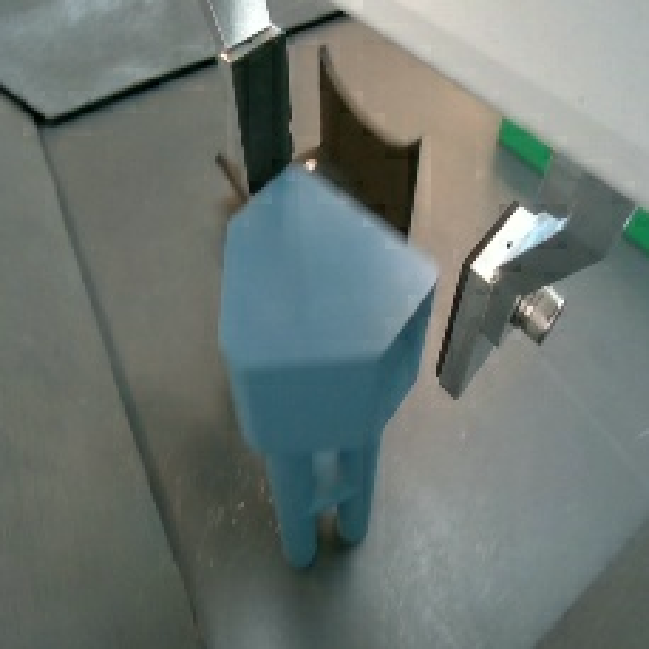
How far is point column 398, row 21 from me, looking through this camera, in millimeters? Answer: 82 mm
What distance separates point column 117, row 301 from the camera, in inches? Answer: 13.1 in
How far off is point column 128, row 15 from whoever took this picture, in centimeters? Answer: 46.3 cm
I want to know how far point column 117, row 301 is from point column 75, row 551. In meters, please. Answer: 0.165 m
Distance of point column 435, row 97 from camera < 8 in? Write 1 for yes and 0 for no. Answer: 0
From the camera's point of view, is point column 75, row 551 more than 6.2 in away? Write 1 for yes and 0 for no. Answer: 1
